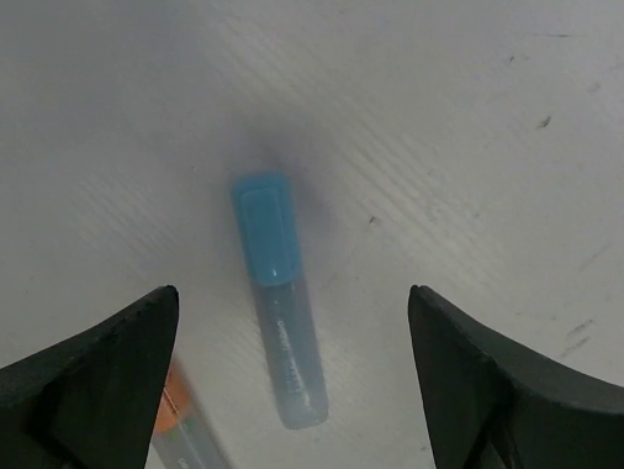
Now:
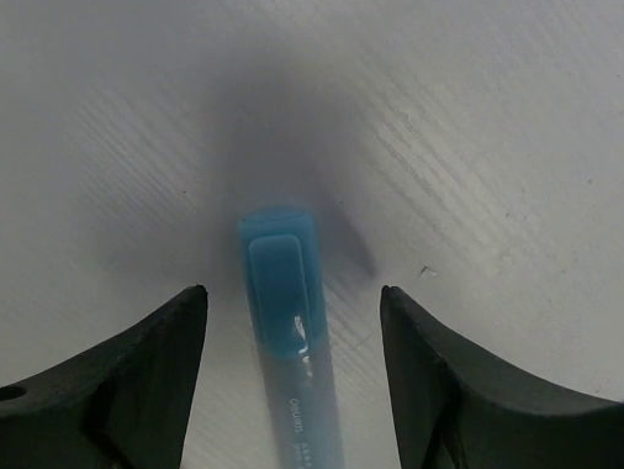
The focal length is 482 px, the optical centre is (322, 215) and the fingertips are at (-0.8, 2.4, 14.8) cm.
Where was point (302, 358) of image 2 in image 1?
[284, 287]
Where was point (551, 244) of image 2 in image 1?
[465, 194]
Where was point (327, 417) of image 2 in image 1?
[307, 337]
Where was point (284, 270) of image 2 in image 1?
[266, 214]
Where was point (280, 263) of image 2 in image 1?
[263, 209]
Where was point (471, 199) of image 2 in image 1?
[401, 163]
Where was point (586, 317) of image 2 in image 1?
[500, 252]
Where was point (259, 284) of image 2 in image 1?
[248, 225]
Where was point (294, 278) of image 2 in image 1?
[274, 220]
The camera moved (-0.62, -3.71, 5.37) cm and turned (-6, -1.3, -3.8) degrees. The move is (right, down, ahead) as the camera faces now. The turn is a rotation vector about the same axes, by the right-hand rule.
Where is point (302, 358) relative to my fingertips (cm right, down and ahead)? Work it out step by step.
Match in image 1: (284, 287)
Lens distortion: small
Corrected for the turn = (284, 287) rotated by (6, 1.3, 3.8) degrees = (292, 234)
Parallax in y = 234 - 358 = -124 px
Pixels from centre = 234 - 215 = 19 px
Depth = (focal length * move down - pixels from centre * move ahead) / parallax = (482 * (-3.71) - 19 * 5.37) / (-124) = (-1788.22 - 102.03) / (-124) = -1890.25 / (-124) = 15.2 cm
Right of the camera = (x - centre x) * depth / focal length = (302 - 322) * 15.2 / 482 = -0.6 cm
Down from the camera = (y - centre y) * depth / focal length = (358 - 215) * 15.2 / 482 = 4.5 cm
From the fingertips = (right, down, depth) - fingertips = (-0.6, 4.5, 15.2) - (-0.8, 2.4, 14.8) = (0.2, 2.1, 0.4) cm
Between the fingers? maybe
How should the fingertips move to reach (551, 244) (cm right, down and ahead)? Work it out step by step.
Match in image 1: (465, 194)
Lens distortion: small
Corrected for the turn = (465, 194) rotated by (6, 1.3, 3.8) degrees = (481, 153)
Parallax in y = 153 - 244 = -91 px
Pixels from centre = 153 - 215 = -62 px
Depth = (focal length * move down - pixels from centre * move ahead) / parallax = (482 * (-3.71) - (-62) * 5.37) / (-91) = (-1788.22 - (-332.94)) / (-91) = -1455.28 / (-91) = 16.0 cm
Right of the camera = (x - centre x) * depth / focal length = (551 - 322) * 16.0 / 482 = 7.6 cm
Down from the camera = (y - centre y) * depth / focal length = (244 - 215) * 16.0 / 482 = 1.0 cm
From the fingertips = (right, down, depth) - fingertips = (7.6, 1.0, 16.0) - (-0.8, 2.4, 14.8) = (8.4, -1.4, 1.2) cm
Between the fingers? no
